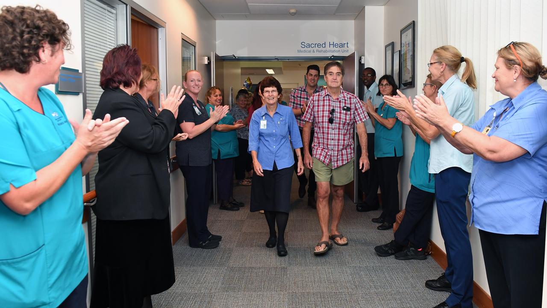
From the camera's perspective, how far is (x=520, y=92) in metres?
1.85

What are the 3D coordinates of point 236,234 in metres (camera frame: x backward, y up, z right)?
(-4.65, -0.92, -0.42)

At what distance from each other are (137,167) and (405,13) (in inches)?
164

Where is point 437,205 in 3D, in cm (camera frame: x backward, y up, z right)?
(-286, -36, 116)

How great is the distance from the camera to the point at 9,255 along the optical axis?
1175 millimetres

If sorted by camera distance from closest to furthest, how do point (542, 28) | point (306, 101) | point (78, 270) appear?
1. point (78, 270)
2. point (542, 28)
3. point (306, 101)

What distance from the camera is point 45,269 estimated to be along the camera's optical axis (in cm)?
125

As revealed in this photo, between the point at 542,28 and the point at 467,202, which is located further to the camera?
the point at 467,202

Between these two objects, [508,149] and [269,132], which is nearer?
[508,149]

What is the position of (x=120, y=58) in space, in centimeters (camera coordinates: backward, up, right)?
(-216, 51, -82)

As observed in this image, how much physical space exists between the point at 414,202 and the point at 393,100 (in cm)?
163

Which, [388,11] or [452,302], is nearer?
[452,302]

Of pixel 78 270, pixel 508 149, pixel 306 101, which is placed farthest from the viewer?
pixel 306 101

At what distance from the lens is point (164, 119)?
227 centimetres

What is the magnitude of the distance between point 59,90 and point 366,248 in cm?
312

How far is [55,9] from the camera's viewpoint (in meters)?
2.22

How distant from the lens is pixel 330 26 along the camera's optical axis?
283 inches

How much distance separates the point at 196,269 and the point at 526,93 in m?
2.86

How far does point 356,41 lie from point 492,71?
182 inches

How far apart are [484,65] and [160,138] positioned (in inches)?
85.0

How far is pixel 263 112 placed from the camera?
12.8 ft

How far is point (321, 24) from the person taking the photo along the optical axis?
718 centimetres

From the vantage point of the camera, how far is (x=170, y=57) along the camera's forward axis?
14.4 feet
